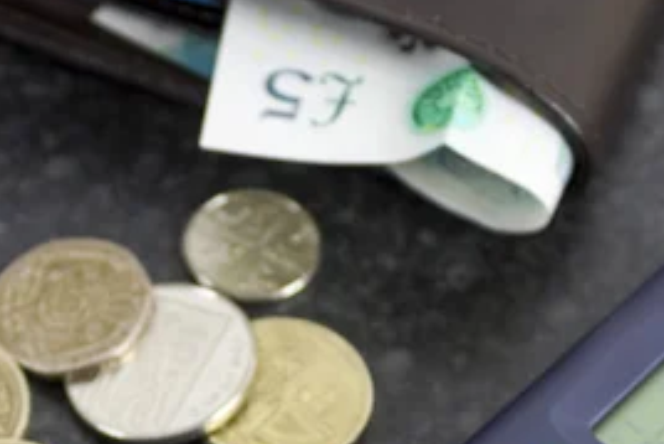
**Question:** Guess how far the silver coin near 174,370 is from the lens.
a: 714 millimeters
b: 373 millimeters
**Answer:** b

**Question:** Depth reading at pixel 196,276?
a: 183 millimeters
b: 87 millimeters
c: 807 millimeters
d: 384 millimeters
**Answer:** d

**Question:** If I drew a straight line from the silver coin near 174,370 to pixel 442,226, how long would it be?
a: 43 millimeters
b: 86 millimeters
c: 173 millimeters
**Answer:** a

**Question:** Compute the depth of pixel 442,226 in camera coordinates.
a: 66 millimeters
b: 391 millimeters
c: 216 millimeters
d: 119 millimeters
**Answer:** b

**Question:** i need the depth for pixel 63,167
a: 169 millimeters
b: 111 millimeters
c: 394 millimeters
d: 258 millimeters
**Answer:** c

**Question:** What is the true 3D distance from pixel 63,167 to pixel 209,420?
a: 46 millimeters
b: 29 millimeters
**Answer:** a

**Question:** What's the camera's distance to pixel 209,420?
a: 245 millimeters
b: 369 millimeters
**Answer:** b

